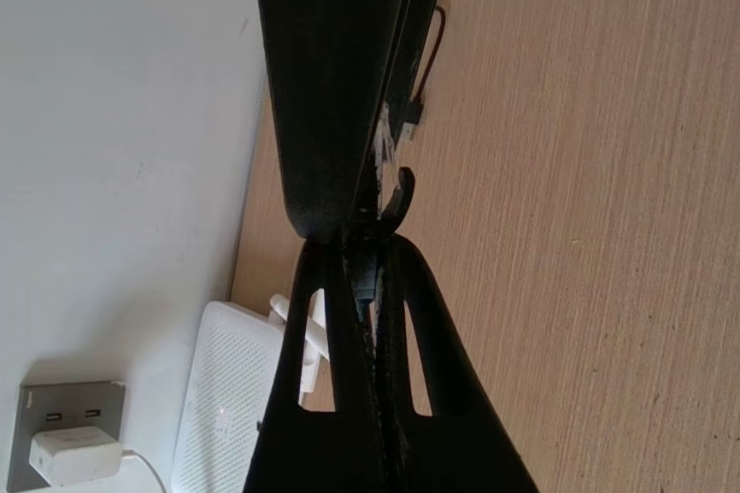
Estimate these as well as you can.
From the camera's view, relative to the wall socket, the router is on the right.
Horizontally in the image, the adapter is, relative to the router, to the left.
